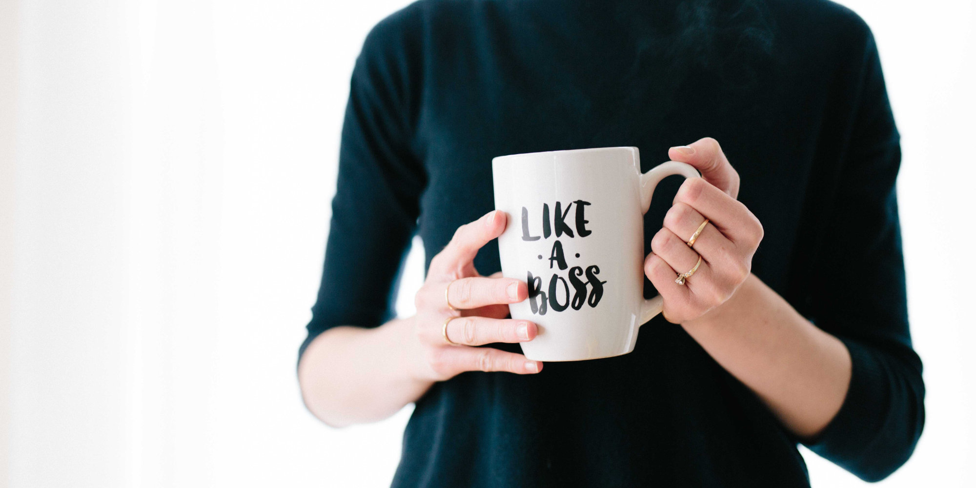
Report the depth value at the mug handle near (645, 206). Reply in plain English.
The camera sees the mug handle near (645, 206) at a depth of 18.4 inches.
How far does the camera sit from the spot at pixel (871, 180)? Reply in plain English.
The spot at pixel (871, 180) lies at roughly 24.4 inches from the camera.
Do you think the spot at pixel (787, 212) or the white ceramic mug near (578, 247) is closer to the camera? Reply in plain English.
Of the white ceramic mug near (578, 247) and the spot at pixel (787, 212), the one nearer the lens is the white ceramic mug near (578, 247).
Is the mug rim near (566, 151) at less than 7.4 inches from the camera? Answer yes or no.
no
